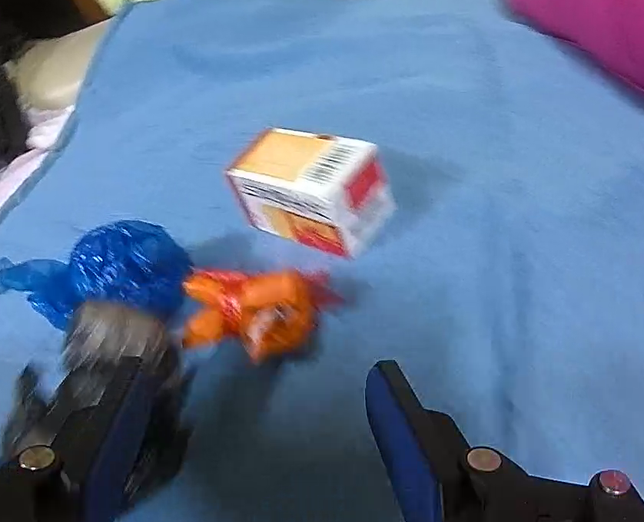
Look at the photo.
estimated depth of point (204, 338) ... 0.240m.
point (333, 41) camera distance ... 0.471m.
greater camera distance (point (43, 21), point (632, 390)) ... Point (43, 21).
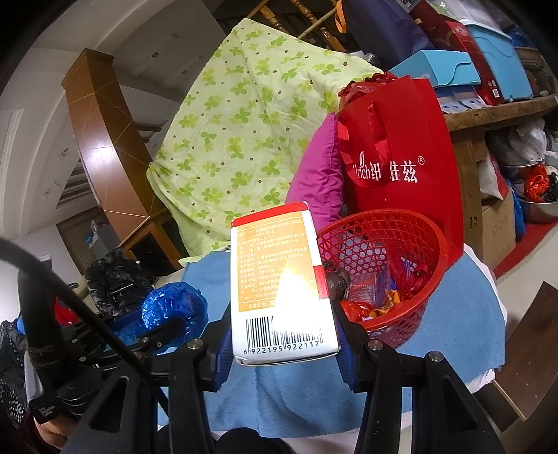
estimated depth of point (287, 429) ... 0.234m.
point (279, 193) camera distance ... 1.127m.
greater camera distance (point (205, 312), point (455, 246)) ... Point (455, 246).
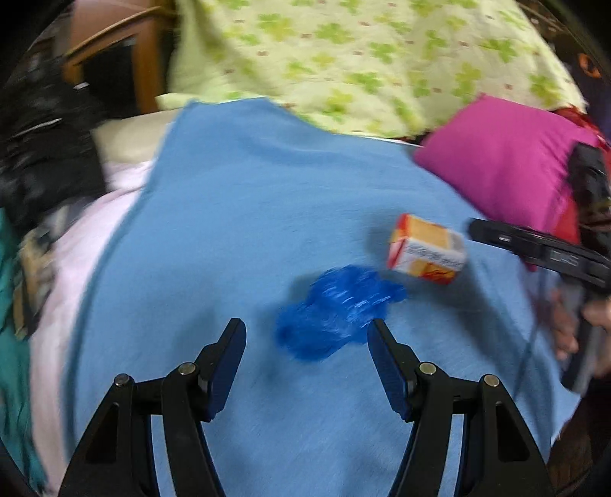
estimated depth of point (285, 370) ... 0.173m.
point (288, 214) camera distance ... 0.297m.
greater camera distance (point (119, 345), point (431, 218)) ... Point (431, 218).
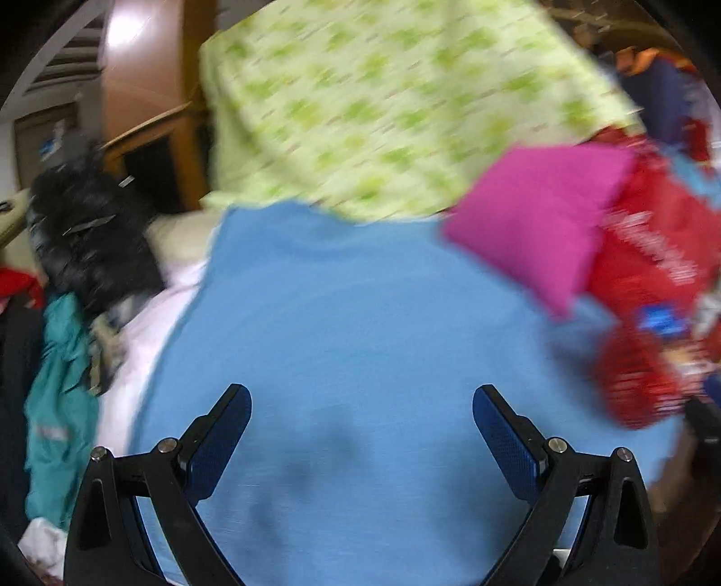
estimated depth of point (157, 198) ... 0.743m.
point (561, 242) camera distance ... 0.375m.
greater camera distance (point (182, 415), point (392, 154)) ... Point (392, 154).
